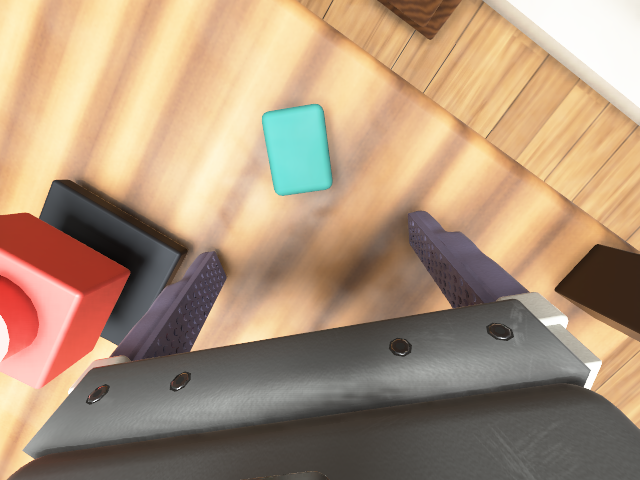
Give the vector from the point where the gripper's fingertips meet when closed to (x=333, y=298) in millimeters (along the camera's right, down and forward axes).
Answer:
(13, 32, 10)

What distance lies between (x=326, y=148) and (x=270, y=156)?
2.7 cm

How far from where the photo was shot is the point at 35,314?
102mm

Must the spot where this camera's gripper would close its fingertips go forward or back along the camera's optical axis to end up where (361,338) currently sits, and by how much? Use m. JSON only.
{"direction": "back", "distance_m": 0.092}

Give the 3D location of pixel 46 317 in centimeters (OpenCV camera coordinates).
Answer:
(-10.8, 3.1, 10.3)

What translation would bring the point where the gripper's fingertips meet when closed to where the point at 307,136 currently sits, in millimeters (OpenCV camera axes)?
(-1, -52, -30)

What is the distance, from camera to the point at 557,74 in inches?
32.62

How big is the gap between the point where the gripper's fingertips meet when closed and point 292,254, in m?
0.013

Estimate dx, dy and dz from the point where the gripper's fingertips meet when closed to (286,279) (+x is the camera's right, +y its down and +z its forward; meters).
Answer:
(-0.016, 0.020, 0.008)

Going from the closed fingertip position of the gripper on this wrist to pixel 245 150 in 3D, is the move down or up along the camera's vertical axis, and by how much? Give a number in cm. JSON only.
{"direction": "up", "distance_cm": 5.3}

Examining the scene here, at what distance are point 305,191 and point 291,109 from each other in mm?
38

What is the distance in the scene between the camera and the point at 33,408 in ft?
0.623

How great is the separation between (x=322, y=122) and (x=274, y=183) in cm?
3.6

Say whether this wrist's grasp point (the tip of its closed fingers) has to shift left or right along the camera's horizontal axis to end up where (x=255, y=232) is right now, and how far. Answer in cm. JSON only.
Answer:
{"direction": "left", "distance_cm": 3.3}

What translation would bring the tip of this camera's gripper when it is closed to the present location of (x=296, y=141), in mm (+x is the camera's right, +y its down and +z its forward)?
(-6, -50, -30)

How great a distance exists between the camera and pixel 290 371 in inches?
2.23

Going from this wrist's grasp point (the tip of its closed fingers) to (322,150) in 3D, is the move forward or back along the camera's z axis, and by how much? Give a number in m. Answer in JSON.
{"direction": "back", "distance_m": 0.029}

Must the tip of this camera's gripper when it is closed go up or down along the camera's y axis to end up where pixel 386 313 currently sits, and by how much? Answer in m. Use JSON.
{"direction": "down", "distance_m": 0.042}

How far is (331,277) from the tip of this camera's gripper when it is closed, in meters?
0.023

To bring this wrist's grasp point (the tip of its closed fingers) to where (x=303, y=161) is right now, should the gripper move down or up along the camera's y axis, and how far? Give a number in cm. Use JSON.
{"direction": "up", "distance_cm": 4.2}
